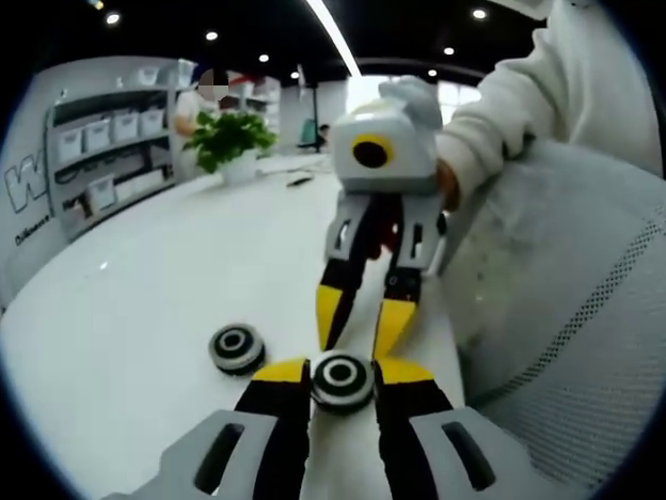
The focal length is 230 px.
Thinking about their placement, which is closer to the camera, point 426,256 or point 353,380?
point 353,380

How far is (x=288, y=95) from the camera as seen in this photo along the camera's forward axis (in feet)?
14.142

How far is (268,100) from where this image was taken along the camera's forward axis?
3616 mm

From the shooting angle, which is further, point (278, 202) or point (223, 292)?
point (278, 202)

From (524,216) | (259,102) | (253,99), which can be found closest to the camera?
(524,216)

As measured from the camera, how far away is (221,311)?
19.8 cm

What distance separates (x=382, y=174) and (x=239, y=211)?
41.7 centimetres

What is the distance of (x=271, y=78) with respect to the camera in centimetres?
365.8

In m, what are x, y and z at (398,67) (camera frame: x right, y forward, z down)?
(1.453, 3.762, -4.148)

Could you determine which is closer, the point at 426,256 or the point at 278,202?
the point at 426,256

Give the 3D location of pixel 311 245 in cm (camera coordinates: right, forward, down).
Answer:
(-3.1, 31.6, -0.7)

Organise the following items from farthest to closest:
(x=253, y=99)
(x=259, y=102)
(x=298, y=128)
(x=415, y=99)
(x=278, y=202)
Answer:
(x=298, y=128)
(x=259, y=102)
(x=253, y=99)
(x=278, y=202)
(x=415, y=99)

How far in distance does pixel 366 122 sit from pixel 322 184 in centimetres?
57.1

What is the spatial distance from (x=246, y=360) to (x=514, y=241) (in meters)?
0.274

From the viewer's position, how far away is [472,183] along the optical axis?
209mm

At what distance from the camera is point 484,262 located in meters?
0.225

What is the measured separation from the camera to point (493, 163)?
0.205m

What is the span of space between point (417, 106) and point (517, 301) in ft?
0.645

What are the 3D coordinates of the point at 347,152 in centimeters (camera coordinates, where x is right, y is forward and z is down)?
(0.9, 13.7, -6.3)

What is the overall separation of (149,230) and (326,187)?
1.644 feet

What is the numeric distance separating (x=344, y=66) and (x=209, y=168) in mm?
5111

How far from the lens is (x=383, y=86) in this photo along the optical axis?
130 millimetres

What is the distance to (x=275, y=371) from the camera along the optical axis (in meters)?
0.089
